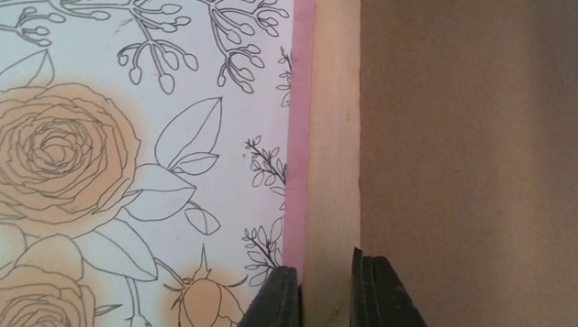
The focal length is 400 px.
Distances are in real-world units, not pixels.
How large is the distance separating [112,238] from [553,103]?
0.149 m

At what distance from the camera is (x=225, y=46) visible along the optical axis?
0.394 ft

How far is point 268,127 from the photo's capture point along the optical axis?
0.119m

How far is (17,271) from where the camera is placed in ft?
0.316

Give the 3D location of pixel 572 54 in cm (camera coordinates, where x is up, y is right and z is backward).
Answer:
(4.2, 11.0, -14.3)

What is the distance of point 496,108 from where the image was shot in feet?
0.411

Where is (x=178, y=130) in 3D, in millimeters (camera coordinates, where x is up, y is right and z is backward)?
(9, -31, -112)

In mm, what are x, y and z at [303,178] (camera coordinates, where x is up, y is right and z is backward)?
(-4, 4, -104)

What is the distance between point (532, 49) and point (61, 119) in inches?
6.04

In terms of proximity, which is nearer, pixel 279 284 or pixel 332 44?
pixel 279 284

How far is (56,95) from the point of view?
0.105m

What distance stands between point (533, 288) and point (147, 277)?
112mm

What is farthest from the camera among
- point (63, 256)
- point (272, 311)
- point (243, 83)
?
point (243, 83)

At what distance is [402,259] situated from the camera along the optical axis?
0.108 metres

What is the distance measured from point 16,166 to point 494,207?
0.434ft

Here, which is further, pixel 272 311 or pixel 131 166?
pixel 131 166

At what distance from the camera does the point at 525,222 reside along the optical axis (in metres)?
0.120

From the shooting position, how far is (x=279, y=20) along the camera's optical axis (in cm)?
12.7

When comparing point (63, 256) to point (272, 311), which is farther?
point (63, 256)

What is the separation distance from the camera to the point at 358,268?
83 mm

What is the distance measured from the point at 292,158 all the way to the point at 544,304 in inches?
3.52

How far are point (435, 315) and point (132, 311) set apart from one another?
80 mm

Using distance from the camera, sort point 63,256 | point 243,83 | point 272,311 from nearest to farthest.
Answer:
point 272,311 → point 63,256 → point 243,83
